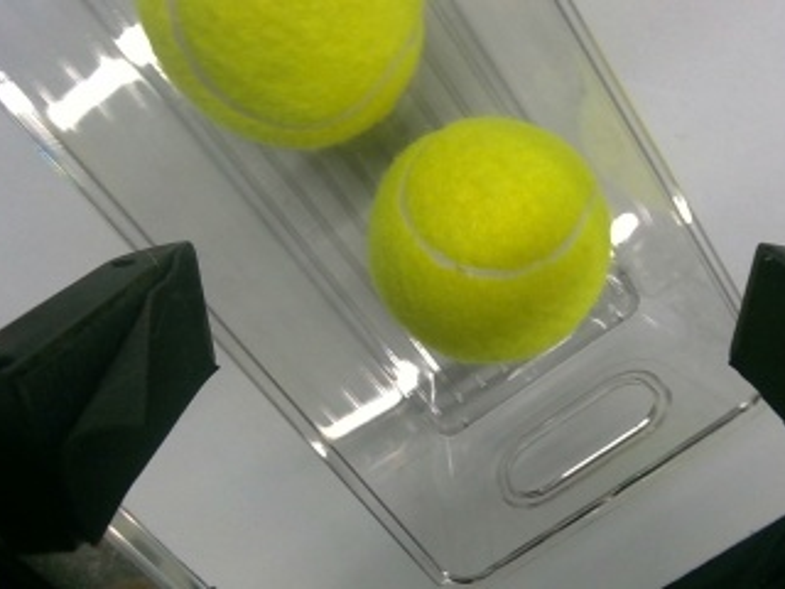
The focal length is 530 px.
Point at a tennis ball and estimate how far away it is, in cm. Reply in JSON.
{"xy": [489, 241], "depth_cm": 11.4}
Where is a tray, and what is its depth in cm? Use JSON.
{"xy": [482, 455], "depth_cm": 20.9}
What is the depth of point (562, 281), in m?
0.119
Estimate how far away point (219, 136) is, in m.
0.171
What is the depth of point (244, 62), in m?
0.107
